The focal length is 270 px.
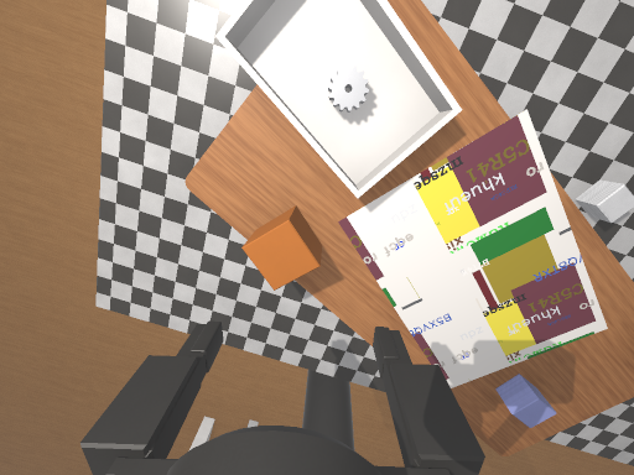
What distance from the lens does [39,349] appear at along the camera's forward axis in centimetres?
167.5

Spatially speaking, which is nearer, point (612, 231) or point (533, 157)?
point (533, 157)

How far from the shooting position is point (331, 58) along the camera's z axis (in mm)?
249

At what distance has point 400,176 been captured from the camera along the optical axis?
0.938 feet

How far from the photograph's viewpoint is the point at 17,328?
63.90 inches

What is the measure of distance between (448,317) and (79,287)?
6.147ft

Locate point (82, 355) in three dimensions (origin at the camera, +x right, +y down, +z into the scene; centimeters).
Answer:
(-144.6, 72.9, 167.4)

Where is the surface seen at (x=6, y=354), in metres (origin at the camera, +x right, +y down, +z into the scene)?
(-1.947, 0.735, 1.705)

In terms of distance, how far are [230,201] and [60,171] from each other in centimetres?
148.2

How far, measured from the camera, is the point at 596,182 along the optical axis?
0.916 feet

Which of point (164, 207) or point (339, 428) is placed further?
point (339, 428)

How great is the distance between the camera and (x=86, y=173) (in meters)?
1.261

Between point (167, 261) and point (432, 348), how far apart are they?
0.362m

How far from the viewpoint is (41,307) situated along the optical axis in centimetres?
155.6

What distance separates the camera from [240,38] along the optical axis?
0.242 meters

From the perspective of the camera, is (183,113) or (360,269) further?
(360,269)

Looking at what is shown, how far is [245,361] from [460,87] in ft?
5.642
